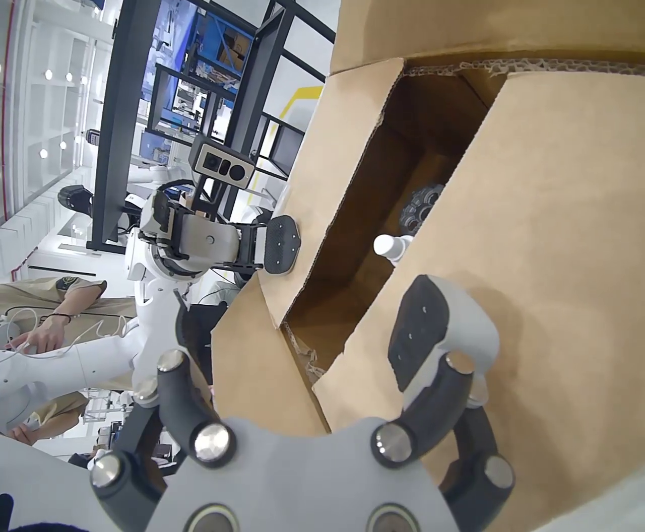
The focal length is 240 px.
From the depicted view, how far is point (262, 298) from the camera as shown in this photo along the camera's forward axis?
28.4 cm

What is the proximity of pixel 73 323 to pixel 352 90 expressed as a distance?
0.989 meters

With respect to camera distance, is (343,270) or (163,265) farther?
(343,270)

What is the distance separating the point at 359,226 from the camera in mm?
350

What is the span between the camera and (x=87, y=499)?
312 mm

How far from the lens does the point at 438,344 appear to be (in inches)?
3.00

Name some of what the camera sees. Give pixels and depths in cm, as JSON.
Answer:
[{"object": "white-capped bottle", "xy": [388, 247], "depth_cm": 15.6}]

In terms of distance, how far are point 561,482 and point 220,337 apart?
33.0 centimetres

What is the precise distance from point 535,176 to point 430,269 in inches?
2.32

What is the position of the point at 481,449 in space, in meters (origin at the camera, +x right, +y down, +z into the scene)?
(0.048, 0.053, 0.068)

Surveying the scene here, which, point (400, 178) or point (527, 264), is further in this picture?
point (400, 178)

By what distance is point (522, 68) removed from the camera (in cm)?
9.7

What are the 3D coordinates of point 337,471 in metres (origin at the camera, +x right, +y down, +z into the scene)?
(0.005, 0.047, 0.054)

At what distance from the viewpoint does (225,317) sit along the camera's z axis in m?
0.340

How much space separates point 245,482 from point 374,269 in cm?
33.1

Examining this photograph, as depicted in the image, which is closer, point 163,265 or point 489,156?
point 489,156

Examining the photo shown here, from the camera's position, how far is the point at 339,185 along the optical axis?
0.660 feet

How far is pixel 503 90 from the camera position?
10.4cm
